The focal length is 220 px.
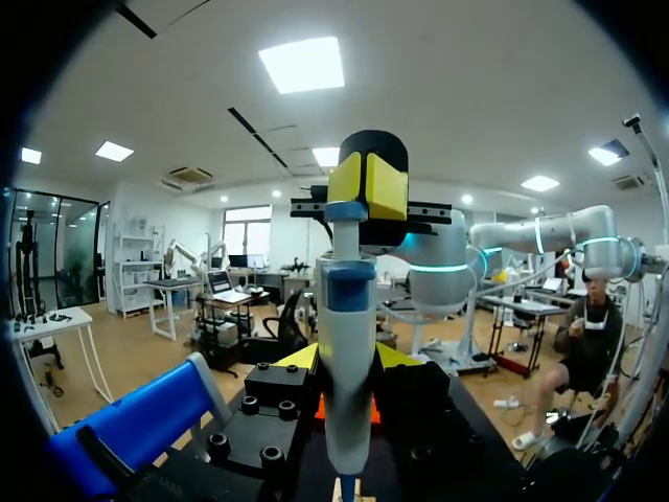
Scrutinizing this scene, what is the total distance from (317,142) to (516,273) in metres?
4.150

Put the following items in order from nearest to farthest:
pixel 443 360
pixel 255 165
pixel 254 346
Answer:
pixel 254 346 < pixel 443 360 < pixel 255 165

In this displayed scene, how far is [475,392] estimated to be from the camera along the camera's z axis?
4.901ft

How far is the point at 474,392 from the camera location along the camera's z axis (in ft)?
4.900

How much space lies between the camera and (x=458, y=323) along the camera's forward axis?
3.704m

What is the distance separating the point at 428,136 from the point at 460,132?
42.0 cm

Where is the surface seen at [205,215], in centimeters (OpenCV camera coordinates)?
(-392.7, -128.4, 523.6)

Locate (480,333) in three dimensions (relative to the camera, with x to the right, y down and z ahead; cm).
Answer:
(221.6, 117.5, 304.2)

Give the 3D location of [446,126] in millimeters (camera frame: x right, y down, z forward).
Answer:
(1138, -1528, 1969)

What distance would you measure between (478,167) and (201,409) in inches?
154.55

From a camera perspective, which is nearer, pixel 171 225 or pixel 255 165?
pixel 255 165

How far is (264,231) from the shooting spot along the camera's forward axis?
17.974ft

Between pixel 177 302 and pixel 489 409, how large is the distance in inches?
212.81

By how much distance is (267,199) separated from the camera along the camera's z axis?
5.015 meters

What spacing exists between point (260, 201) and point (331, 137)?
3.352m

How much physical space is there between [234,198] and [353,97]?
4.071m

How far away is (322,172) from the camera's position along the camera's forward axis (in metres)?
3.689

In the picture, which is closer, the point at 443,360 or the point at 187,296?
the point at 443,360

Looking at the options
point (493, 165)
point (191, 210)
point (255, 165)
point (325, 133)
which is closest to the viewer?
point (325, 133)

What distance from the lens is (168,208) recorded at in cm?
374.9

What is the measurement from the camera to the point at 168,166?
8.279ft

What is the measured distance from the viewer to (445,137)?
7.316ft

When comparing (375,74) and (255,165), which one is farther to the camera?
(255,165)
